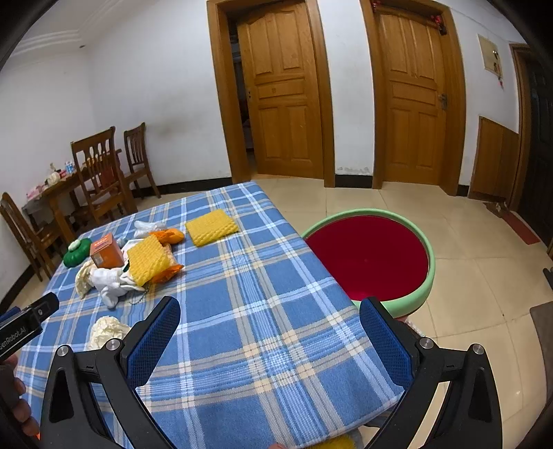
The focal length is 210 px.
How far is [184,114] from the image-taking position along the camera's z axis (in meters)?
1.721

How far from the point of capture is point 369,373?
5.39 inches

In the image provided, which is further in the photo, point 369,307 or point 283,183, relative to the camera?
point 283,183

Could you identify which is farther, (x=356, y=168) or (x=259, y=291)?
(x=356, y=168)

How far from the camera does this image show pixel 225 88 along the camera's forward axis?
1526mm

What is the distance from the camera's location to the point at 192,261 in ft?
0.979

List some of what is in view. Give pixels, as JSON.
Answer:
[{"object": "floor tiles", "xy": [484, 263]}]

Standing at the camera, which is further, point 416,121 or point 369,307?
point 416,121

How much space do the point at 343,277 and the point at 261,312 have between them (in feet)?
1.068

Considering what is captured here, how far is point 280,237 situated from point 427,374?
0.283m

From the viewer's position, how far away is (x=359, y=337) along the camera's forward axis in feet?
0.549

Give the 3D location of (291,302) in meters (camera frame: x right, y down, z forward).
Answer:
(0.020, 0.069, 0.218)

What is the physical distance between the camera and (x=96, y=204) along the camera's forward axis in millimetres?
1168

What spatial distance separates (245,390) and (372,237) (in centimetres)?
37.2

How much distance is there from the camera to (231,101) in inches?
64.87

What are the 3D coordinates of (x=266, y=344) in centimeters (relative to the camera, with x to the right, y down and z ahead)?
(-0.5, 9.9, 17.9)

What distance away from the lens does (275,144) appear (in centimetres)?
208.6

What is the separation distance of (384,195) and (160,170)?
7.660 feet
